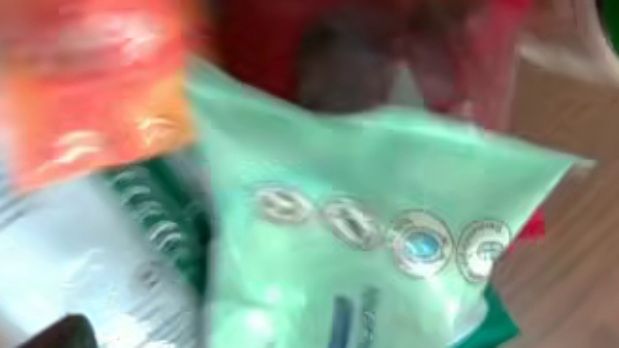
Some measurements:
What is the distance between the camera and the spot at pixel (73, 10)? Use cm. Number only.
13.9

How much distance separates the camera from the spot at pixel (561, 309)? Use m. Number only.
0.257

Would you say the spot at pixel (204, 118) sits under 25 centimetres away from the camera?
yes

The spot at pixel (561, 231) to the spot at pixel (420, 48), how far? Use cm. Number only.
12.9

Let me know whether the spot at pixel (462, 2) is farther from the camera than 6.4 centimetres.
yes

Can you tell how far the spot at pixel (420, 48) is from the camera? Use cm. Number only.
15.5

